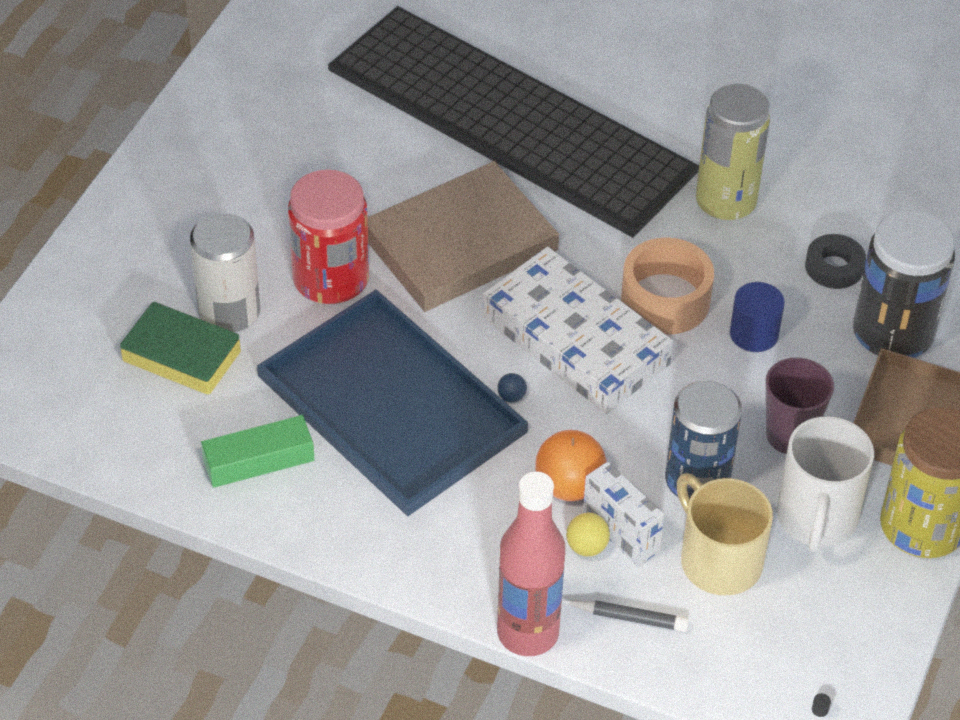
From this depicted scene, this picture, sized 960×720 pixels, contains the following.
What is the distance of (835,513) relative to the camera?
2248 millimetres

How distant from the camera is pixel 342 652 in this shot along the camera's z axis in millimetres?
3087

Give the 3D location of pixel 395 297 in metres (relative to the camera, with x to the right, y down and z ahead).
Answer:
(-0.091, -0.067, 2.491)

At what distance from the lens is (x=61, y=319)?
2.464 m

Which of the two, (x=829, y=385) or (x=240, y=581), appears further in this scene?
(x=240, y=581)

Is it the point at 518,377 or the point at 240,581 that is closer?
the point at 518,377

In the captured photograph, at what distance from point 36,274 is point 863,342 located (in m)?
0.888

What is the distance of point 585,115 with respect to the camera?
104.36 inches

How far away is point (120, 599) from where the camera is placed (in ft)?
10.288

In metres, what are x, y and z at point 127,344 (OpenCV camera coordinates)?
(-0.366, -0.016, 2.407)

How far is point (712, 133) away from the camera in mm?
2482

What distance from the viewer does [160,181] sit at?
259.7 centimetres

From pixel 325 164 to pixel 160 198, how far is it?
0.189 metres

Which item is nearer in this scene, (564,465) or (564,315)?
(564,465)

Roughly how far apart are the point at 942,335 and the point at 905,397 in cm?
10.1

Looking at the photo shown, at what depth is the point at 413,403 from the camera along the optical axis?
239.4 centimetres

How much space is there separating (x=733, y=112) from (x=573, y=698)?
3.044 feet
